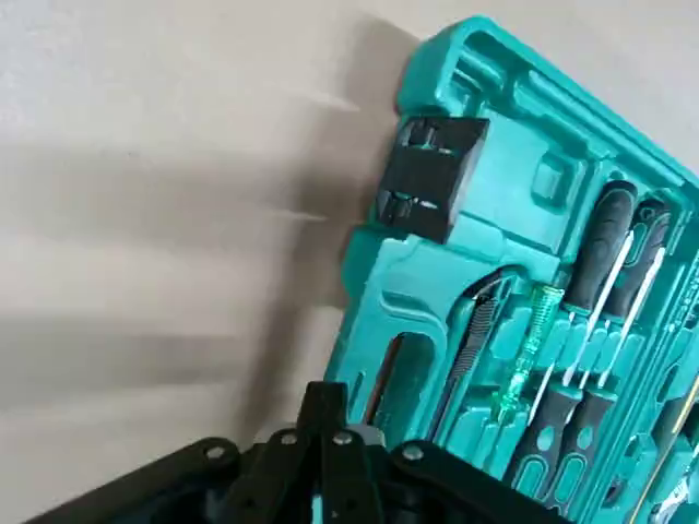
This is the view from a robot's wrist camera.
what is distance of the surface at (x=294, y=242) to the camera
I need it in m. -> 0.185m from the camera.
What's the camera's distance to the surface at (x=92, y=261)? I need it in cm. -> It's 15.1cm away.
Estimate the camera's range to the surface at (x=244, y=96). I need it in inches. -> The camera is 6.2in from the surface at (x=244, y=96).
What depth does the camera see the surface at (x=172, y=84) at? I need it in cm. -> 14.7cm from the camera.
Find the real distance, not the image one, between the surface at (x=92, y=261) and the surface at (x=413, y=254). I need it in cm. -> I'd say 12.3cm.
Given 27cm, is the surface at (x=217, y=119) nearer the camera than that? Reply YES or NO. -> YES.
